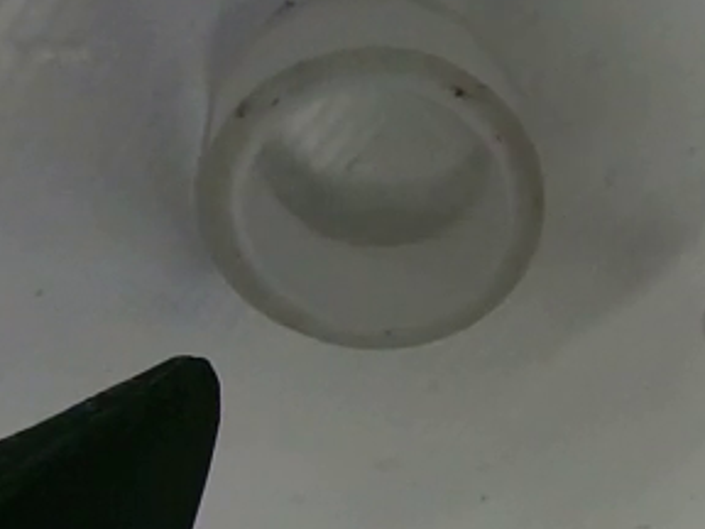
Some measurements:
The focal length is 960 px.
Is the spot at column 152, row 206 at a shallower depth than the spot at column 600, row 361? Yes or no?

yes

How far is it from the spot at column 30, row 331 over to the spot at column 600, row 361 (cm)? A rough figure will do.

10

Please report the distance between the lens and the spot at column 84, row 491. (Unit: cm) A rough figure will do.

11

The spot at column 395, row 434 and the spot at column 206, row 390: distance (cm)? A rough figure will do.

5

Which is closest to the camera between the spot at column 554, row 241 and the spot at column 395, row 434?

spot at column 554, row 241

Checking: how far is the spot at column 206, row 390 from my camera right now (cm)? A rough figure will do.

15

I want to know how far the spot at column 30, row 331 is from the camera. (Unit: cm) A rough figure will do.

17

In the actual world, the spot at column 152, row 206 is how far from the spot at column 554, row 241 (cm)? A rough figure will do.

7

